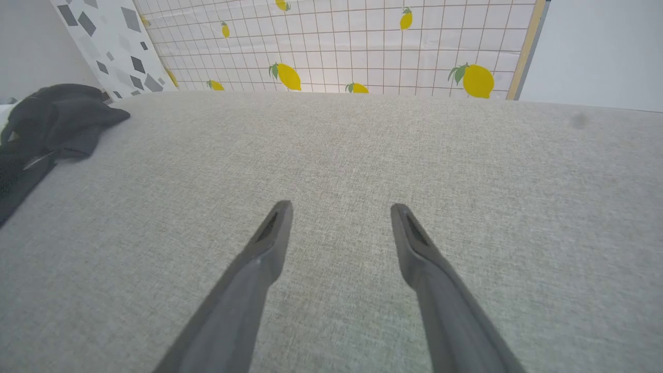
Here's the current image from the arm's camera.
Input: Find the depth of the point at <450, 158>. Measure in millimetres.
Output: 179 millimetres
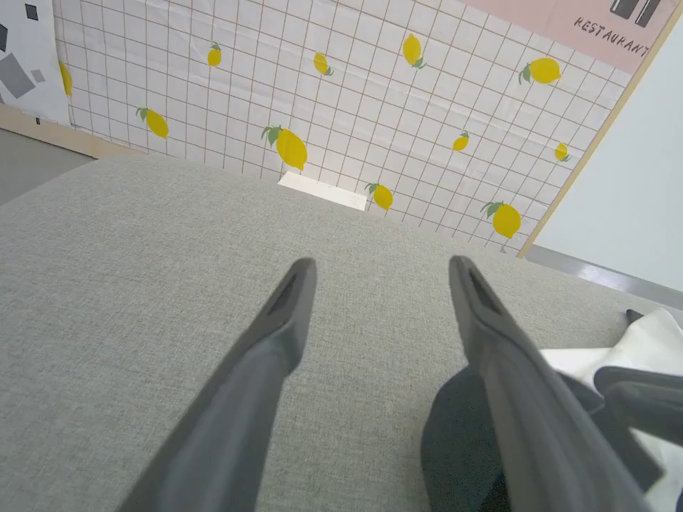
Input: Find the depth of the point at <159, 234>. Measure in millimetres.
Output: 280 millimetres
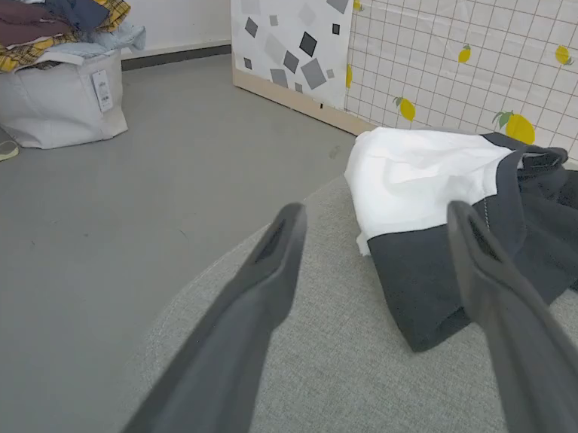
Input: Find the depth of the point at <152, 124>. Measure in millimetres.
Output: 1338 millimetres
